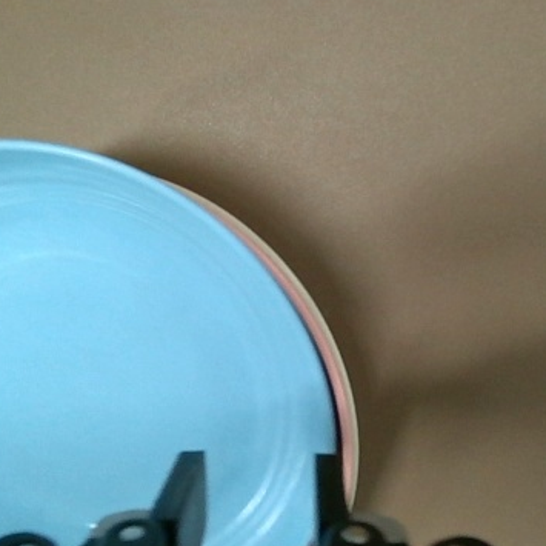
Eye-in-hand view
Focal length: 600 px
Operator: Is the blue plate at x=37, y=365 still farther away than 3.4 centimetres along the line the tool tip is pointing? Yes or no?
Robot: yes
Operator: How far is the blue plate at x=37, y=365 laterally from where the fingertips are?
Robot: My estimate is 9.4 centimetres to the left.
